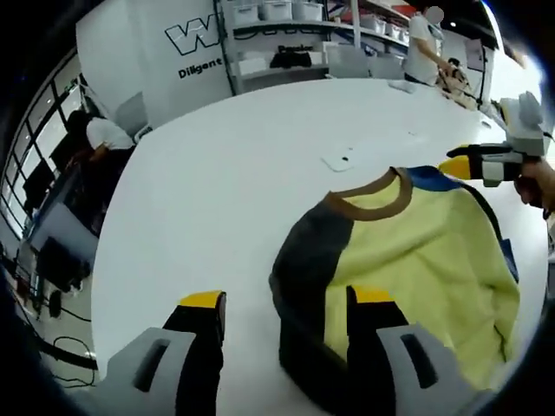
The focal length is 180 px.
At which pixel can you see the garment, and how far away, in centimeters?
(425, 251), 15.8 centimeters

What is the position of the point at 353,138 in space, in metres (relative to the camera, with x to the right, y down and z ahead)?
(0.139, -0.137, 0.322)

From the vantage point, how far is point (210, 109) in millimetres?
567

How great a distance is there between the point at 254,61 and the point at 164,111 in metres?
1.189

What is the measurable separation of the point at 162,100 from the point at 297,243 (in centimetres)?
233.6

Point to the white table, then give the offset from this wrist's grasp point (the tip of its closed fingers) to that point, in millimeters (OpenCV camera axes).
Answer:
(243, 165), offset (-63, -123, 176)

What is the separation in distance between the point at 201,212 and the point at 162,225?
7.0 centimetres

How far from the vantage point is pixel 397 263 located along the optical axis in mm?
158

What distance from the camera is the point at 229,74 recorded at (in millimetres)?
1702

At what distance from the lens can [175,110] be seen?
1.689 m

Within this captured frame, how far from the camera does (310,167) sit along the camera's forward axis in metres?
0.275

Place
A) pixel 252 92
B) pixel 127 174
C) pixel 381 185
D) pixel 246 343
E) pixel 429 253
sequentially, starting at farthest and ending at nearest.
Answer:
pixel 252 92 → pixel 127 174 → pixel 381 185 → pixel 429 253 → pixel 246 343

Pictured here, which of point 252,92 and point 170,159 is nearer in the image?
point 170,159

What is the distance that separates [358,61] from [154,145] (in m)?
2.033

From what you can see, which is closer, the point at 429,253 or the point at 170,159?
the point at 429,253

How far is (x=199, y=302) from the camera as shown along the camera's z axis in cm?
8.2

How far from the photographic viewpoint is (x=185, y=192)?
0.275 metres

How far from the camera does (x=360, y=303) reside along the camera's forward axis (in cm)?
7.9

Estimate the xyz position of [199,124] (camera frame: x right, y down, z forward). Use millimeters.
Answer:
(-250, -255, 479)
